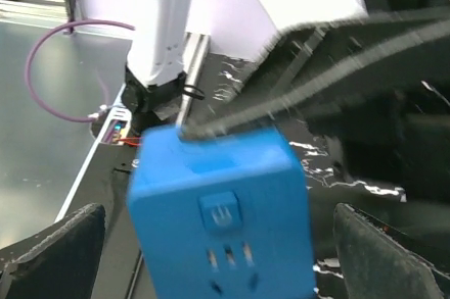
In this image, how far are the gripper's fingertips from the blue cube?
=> Something like 2.1 centimeters.
